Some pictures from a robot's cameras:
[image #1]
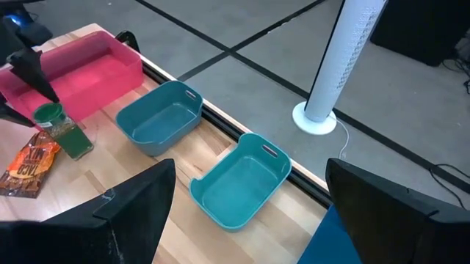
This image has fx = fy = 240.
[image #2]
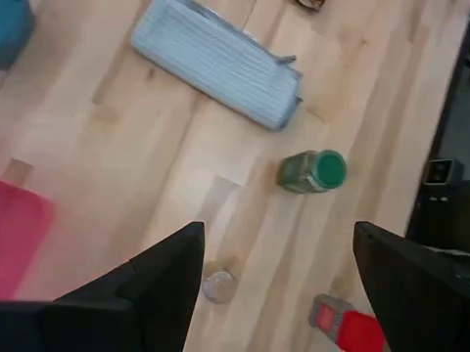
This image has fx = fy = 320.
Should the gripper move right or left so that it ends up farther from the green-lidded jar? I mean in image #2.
left
